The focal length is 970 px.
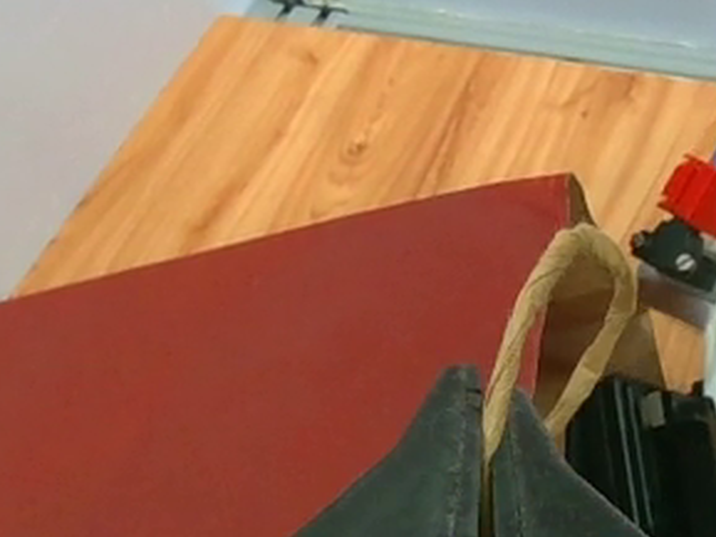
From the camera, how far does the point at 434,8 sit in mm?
639

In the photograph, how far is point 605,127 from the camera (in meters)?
0.484

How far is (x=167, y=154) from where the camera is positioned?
0.581 meters

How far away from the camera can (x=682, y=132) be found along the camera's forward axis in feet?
1.532

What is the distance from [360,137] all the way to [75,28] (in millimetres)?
168

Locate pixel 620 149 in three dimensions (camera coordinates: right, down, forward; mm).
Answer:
(132, -60, 474)

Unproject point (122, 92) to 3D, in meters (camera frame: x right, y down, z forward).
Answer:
(-0.136, -0.104, 0.594)

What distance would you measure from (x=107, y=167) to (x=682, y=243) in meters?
0.397

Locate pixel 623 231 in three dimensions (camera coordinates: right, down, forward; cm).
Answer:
(12.5, -1.8, 44.6)

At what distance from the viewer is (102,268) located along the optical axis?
54.4 cm

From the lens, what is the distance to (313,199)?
0.525 meters

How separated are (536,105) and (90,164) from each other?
26.1 centimetres

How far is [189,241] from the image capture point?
0.535m

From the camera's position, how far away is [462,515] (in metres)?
0.089

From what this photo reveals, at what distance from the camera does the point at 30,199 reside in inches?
21.93

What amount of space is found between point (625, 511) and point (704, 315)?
0.230 ft
